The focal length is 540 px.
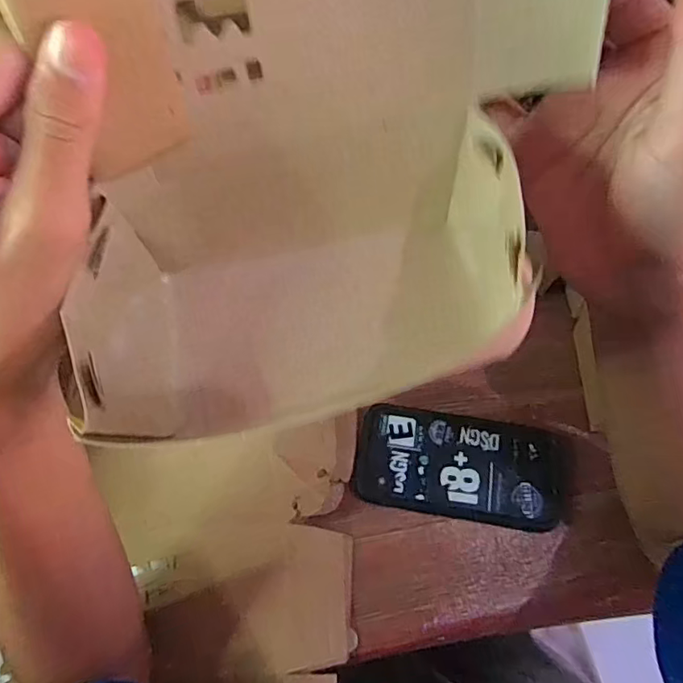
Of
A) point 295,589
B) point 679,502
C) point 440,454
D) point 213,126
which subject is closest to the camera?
point 213,126

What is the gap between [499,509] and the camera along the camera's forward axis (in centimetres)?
38.6

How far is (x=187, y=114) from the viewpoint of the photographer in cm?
18.7

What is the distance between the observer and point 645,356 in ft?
0.81

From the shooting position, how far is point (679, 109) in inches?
6.52

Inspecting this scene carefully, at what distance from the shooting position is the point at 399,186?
0.22 metres

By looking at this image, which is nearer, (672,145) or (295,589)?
(672,145)

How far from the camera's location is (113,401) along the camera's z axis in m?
0.17

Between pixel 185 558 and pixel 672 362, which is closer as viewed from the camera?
pixel 672 362

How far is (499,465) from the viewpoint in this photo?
399 mm

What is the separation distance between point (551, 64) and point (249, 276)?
13.6cm

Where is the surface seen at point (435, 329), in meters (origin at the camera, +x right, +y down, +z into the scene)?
(0.035, -0.004, 0.202)

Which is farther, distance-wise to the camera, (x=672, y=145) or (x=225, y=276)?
(x=225, y=276)

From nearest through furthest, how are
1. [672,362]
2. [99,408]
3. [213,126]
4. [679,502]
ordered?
[99,408] → [213,126] → [672,362] → [679,502]

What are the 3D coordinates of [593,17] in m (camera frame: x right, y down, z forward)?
(0.077, -0.099, 0.165)

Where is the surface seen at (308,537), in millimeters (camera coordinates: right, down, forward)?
(-23, 136, 376)

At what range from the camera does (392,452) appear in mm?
406

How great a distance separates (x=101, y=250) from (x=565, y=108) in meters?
0.18

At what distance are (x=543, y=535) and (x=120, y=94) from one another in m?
0.37

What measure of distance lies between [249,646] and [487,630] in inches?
6.25

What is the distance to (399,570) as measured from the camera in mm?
381

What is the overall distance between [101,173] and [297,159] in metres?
0.07

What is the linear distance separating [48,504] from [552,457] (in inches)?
13.03
